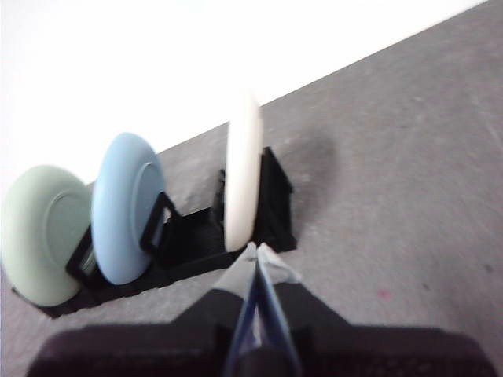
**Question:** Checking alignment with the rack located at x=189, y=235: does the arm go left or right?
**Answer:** Looks like left.

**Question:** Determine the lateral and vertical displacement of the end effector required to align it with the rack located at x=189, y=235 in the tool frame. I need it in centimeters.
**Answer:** You'd move 10.2 centimeters left and 18.6 centimeters down.

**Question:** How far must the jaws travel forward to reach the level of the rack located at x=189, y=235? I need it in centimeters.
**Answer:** Roughly 35.3 centimeters.

